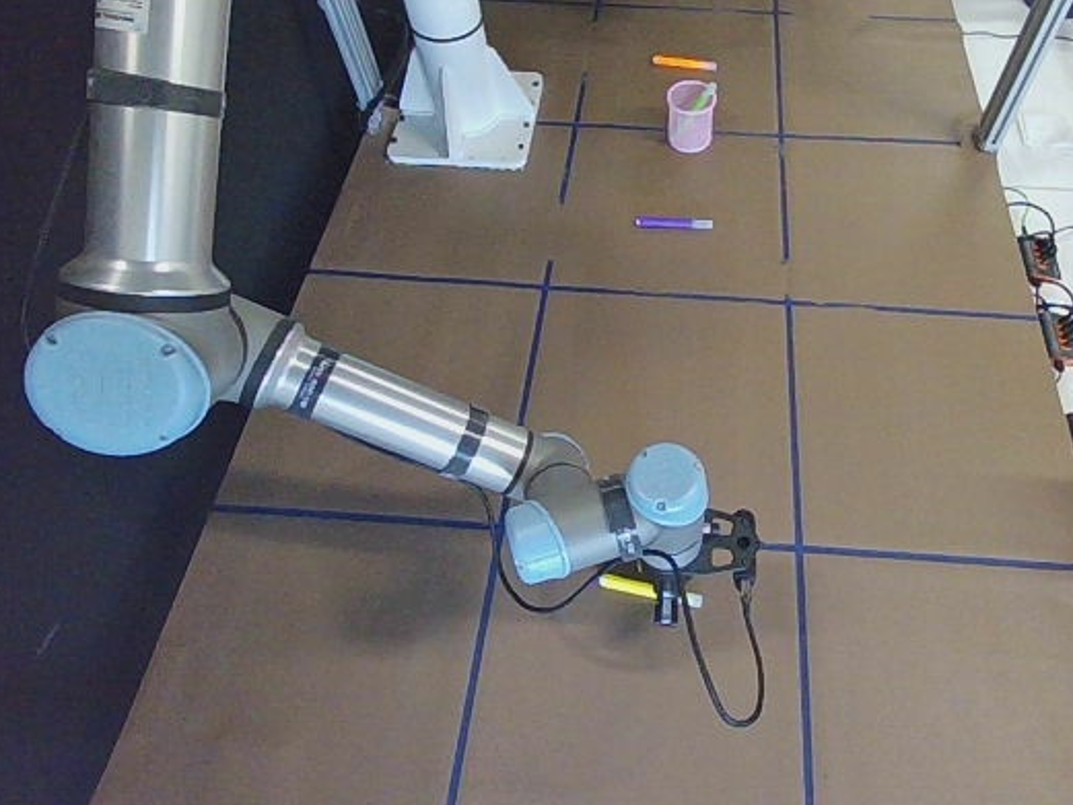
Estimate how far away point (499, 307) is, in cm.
122.8
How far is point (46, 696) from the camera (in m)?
0.892
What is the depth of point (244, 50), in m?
1.168
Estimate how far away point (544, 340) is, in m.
1.195
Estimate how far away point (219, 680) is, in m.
0.917
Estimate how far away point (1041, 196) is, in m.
1.511
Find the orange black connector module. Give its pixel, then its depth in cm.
(1039, 252), 138.5 cm
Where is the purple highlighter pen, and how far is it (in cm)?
(660, 223), 133.1 cm
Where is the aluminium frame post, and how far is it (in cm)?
(1045, 36), 123.2 cm
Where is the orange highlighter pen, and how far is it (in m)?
(668, 60), 1.587 m
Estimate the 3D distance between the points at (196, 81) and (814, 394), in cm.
87.3
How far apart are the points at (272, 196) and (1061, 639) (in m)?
1.366
